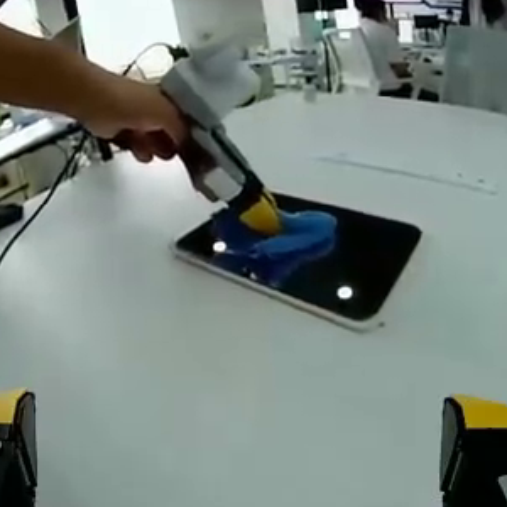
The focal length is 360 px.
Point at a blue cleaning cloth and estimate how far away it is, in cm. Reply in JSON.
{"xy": [266, 257], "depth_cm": 33.4}
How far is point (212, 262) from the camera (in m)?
0.352
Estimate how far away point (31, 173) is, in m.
1.341
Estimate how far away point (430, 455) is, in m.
0.146
